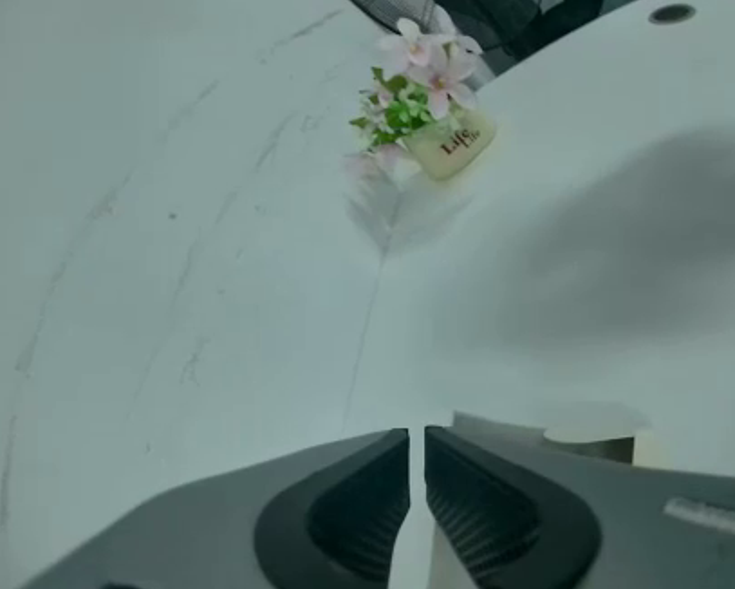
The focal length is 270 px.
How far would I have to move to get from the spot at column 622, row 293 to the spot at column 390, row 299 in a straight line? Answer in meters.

The distance is about 0.242 meters.

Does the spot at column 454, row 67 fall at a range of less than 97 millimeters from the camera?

no

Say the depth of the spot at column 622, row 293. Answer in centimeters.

Roughly 13.0 centimeters.

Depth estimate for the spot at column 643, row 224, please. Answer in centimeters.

Roughly 13.0 centimeters.

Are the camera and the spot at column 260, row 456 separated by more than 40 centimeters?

no

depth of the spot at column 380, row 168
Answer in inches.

17.4 inches from the camera.

